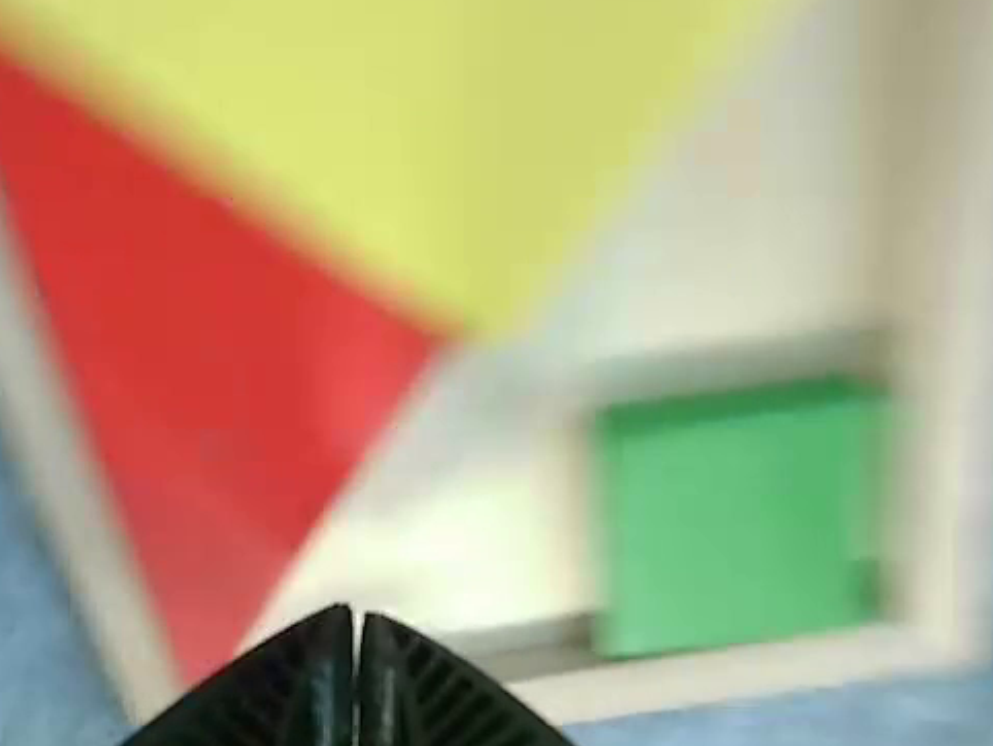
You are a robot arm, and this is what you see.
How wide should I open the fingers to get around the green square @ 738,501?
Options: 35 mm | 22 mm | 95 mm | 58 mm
35 mm

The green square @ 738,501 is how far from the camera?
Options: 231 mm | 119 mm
119 mm

